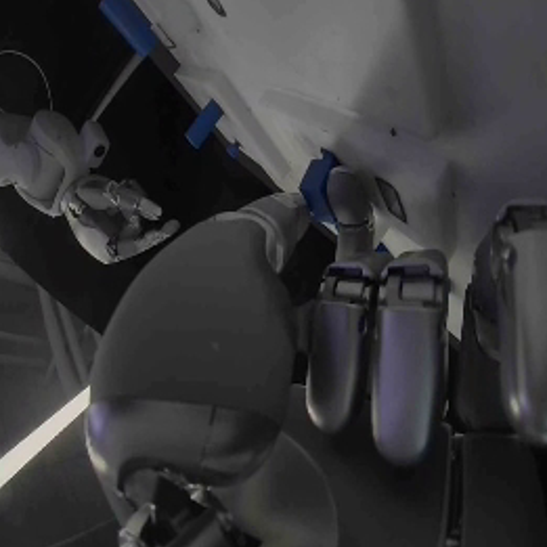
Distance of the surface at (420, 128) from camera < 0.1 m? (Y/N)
Y.

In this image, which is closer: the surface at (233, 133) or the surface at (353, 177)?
The surface at (353, 177).

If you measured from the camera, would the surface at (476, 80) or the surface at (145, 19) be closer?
The surface at (476, 80).

